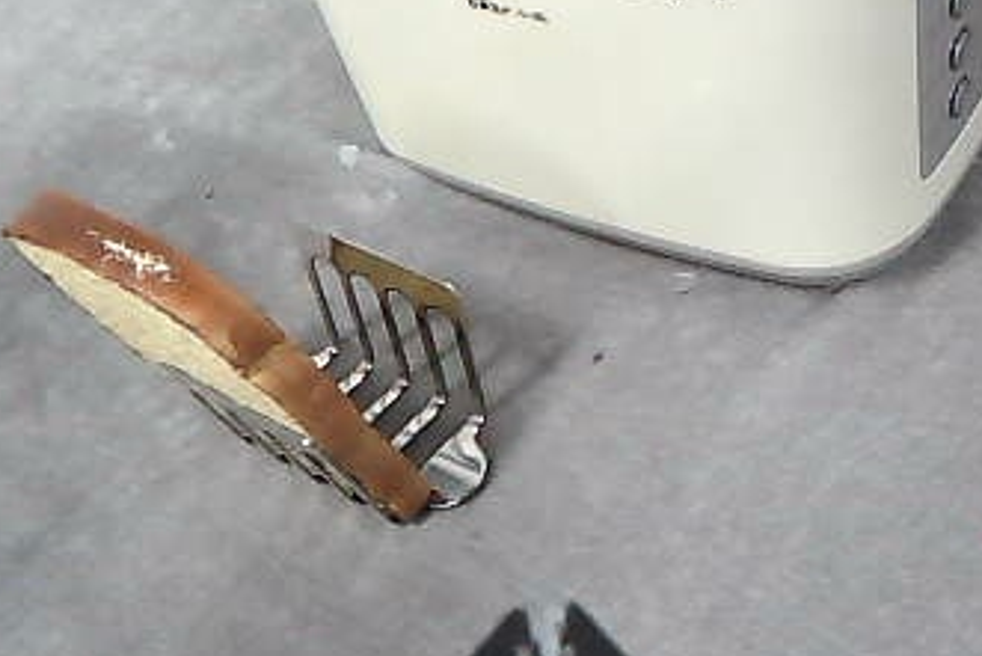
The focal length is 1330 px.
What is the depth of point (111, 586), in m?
0.483
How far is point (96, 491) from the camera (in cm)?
51.2
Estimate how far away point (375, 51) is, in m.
0.498
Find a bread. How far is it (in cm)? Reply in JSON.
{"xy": [188, 322], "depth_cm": 36.9}
